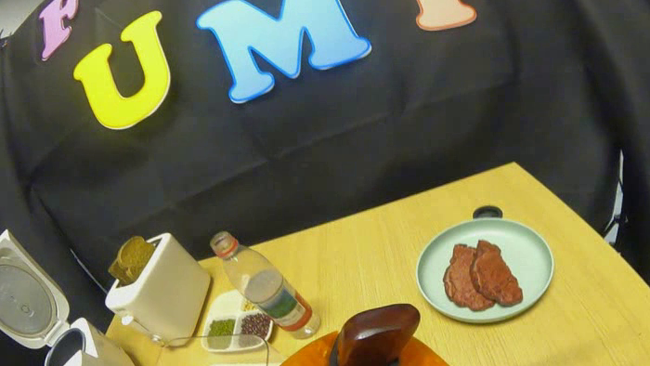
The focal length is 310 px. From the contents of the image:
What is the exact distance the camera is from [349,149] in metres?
0.700

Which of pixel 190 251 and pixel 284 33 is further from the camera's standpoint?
pixel 190 251

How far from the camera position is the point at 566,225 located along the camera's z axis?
14.33 inches

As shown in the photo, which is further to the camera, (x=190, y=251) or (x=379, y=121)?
(x=190, y=251)

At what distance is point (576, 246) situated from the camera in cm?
32.2

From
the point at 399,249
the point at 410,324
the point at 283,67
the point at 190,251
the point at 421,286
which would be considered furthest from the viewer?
the point at 190,251

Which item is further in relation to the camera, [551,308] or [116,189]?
[116,189]

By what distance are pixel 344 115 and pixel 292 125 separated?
0.121 meters

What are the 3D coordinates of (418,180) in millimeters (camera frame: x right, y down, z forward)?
(230, -8, 714)

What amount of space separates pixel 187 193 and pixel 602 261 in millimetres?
918

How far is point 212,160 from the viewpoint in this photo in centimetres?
72.6

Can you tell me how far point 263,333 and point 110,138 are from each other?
71.5 centimetres

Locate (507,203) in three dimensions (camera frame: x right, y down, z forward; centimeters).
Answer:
(33.4, 3.9, 47.6)

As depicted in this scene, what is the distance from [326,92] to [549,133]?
58.4 cm

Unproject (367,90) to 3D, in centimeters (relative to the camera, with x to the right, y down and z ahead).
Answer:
(9.0, -23.8, 64.3)

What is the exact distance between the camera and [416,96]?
2.088 feet

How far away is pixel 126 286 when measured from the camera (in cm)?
43.9

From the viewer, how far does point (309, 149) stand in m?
0.705

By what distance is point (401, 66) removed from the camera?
24.21 inches

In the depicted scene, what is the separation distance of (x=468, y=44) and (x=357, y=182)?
18.72 inches

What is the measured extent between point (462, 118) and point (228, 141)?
0.566 m

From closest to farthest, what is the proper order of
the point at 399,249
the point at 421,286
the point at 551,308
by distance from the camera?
the point at 551,308
the point at 421,286
the point at 399,249

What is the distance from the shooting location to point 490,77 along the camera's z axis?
596 millimetres
